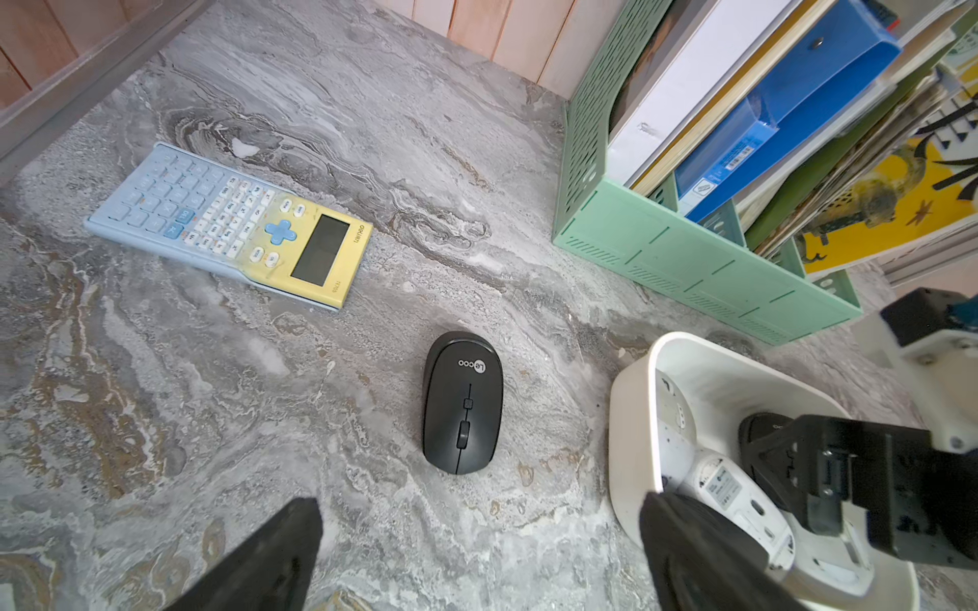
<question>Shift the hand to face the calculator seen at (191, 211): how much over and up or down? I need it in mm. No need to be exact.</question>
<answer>Left 201 mm, then up 40 mm.</answer>
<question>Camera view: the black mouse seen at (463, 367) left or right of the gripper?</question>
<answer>Left.</answer>
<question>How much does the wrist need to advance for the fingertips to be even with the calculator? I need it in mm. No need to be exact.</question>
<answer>181 mm.</answer>
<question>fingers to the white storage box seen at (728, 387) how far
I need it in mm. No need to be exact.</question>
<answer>332 mm.</answer>
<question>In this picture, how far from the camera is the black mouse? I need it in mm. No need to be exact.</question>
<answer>242 mm.</answer>
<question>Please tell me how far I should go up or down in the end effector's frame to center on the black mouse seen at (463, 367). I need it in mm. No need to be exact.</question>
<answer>Down 54 mm.</answer>
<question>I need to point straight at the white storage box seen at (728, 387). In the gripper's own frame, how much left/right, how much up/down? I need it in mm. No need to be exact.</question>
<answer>Right 237 mm, then down 119 mm.</answer>
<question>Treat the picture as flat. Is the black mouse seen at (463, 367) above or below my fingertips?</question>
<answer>Above.</answer>
